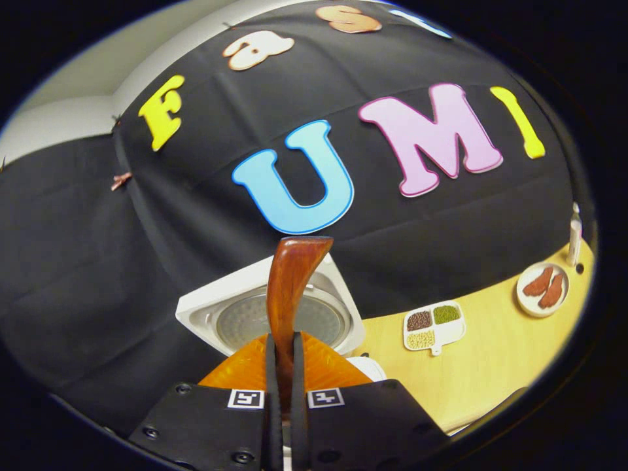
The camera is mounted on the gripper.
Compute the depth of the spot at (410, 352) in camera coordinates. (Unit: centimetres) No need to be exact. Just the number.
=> 39
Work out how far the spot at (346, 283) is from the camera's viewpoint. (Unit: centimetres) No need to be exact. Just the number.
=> 64
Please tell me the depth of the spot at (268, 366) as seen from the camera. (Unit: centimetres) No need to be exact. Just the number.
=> 8
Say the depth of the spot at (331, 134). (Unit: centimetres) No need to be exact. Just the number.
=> 49
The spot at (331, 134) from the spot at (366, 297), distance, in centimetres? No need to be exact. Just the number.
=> 57
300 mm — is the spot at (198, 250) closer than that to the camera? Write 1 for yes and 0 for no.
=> 0
